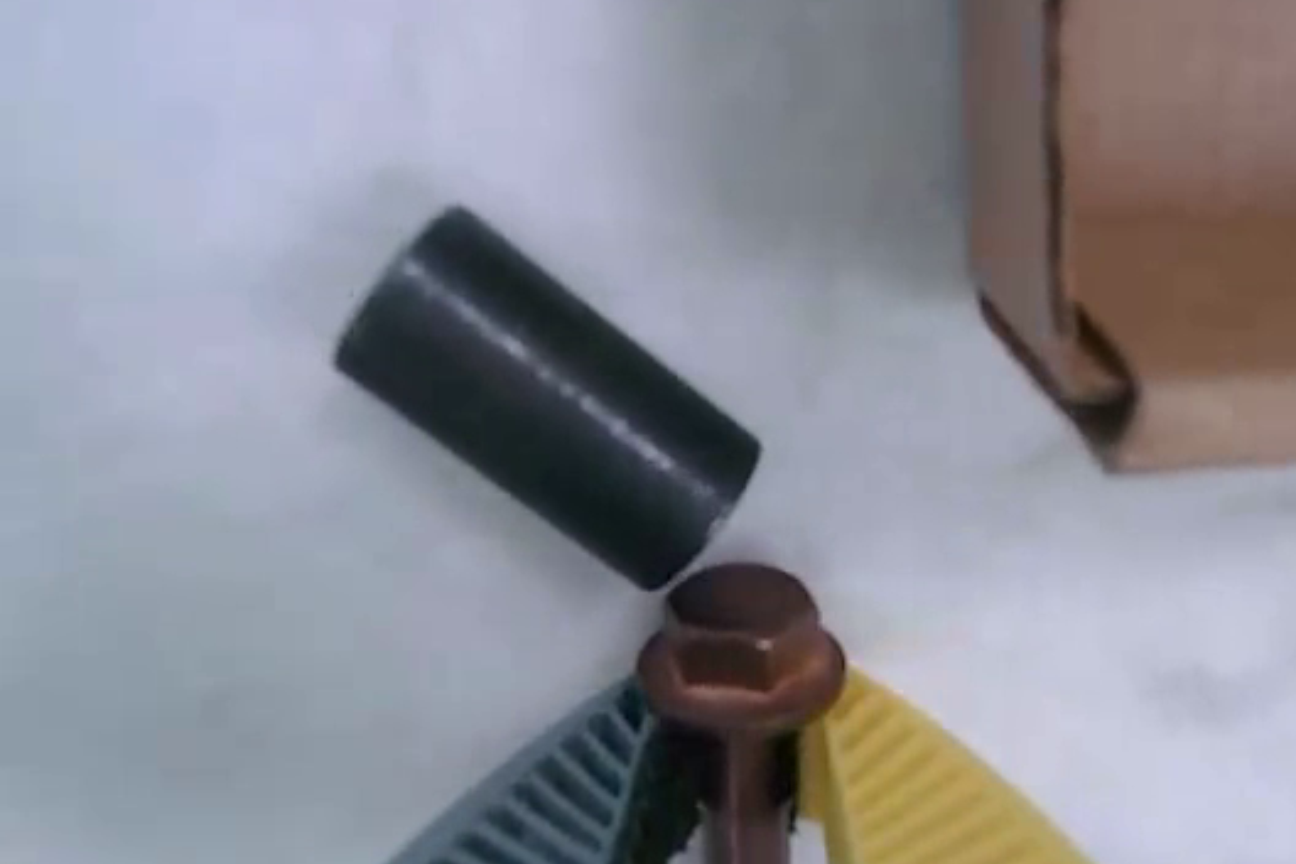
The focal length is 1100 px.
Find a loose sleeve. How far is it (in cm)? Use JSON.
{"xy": [543, 396], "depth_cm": 10.1}
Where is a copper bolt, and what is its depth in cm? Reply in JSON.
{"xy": [744, 828], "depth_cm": 11.7}
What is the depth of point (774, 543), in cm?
12.3
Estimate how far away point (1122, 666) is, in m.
0.127
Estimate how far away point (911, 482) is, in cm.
12.0
